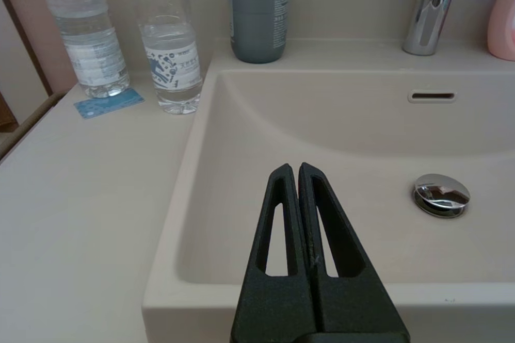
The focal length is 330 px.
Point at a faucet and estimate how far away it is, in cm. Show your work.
Position in the image: (427, 42)
Edge pixels: (412, 21), (441, 30)
Size in pixels = √((441 - 412)² + (30 - 21)²) = 30 px
Real size ≈ 4.3 cm
Distance from the camera = focal length · real size / size in pixels = 330 · 4.3 / 30 = 47.3 cm
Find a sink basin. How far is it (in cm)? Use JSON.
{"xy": [486, 272], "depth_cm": 34.7}
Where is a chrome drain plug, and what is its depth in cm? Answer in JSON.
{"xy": [440, 195], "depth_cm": 41.7}
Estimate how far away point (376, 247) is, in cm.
37.3
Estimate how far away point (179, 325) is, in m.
0.20
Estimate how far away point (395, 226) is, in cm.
39.7
